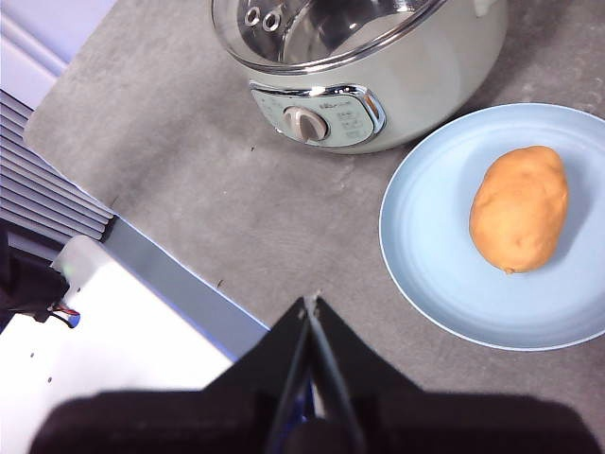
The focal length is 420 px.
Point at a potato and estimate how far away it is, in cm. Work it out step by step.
Position in the image: (520, 207)
Edge pixels: (499, 268), (542, 146)
Size in pixels = √((542 - 499)² + (268 - 146)²) = 129 px
True size ≈ 9.3 cm
Distance from the camera = focal length · true size / size in pixels = 420 · 9.3 / 129 = 30.3 cm
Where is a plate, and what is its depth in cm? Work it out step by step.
Position in the image: (425, 255)
Edge pixels: (492, 107), (492, 346)
Size in pixels = 346 - 107 = 239 px
True size ≈ 19.7 cm
Distance from the camera = focal length · true size / size in pixels = 420 · 19.7 / 239 = 34.6 cm
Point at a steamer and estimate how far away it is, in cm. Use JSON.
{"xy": [444, 86], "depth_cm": 34.4}
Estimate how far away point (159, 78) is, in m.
0.625
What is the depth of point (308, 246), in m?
0.416
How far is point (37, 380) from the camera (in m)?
0.504
